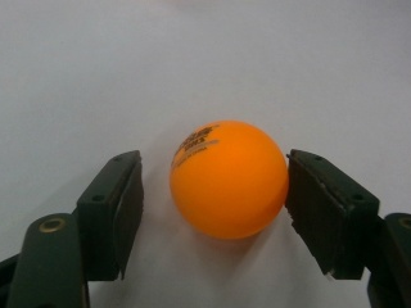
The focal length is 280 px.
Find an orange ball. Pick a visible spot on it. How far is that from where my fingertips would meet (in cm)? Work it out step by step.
Where the fingertips would meet: pixel (211, 172), depth ≈ 11.4 cm
Orange ball: pixel (230, 180), depth ≈ 7.1 cm
Ahead = object depth - fingertip depth = 7.1 - 11.4 = -4.3 cm
Right of the fingertips ≈ 0.1 cm
Down from the fingertips ≈ -0.1 cm
Straight-line distance = sqrt(ahead^2 + right^2 + down^2) = sqrt((-4.3)^2 + 0.1^2 + (-0.1)^2) = 4.3 cm
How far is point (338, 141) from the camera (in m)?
0.140
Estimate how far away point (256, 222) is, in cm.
7.5
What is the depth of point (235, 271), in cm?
10.3
